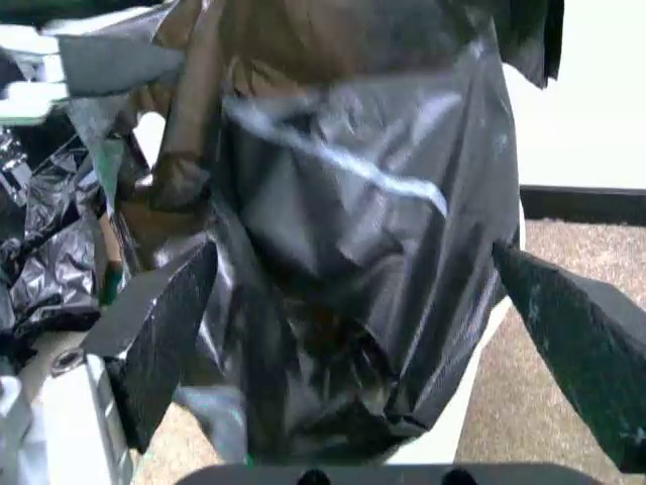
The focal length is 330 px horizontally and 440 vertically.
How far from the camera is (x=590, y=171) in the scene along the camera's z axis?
515 mm

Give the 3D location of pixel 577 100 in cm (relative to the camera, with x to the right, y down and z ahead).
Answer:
(37.7, -15.9, 47.4)

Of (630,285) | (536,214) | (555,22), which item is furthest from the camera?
(536,214)

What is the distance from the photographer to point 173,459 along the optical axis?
0.46 m

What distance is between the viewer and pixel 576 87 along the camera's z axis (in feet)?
1.53

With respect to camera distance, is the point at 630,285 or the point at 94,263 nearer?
the point at 630,285

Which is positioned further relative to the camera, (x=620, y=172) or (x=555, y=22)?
(x=620, y=172)

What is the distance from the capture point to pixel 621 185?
1.676 ft

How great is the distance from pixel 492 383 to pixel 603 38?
372 millimetres

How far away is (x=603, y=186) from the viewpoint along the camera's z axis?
521 millimetres

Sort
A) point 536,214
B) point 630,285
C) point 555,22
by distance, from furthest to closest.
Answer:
point 536,214, point 630,285, point 555,22

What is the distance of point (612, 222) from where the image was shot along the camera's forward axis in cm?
54.3

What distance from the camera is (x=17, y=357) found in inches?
23.46

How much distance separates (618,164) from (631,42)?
13.8cm

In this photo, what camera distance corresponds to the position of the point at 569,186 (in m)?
0.54

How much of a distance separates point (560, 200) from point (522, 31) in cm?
25.0

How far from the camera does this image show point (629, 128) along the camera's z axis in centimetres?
46.9

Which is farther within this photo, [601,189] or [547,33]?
[601,189]

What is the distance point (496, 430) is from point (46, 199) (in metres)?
1.01

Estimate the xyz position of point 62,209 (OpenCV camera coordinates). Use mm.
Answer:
(-577, -61, 731)

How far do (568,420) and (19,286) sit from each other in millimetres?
961

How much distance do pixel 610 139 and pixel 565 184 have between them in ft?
0.24

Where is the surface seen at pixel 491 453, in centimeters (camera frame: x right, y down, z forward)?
(20.4, 18.5, 38.9)
